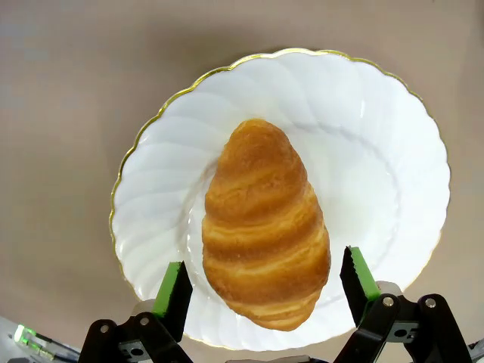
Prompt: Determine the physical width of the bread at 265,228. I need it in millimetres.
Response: Roughly 61 millimetres.

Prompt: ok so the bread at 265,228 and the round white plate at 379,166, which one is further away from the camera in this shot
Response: It would be the round white plate.

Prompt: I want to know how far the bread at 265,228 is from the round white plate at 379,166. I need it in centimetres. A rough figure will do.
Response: Just about 8 centimetres.

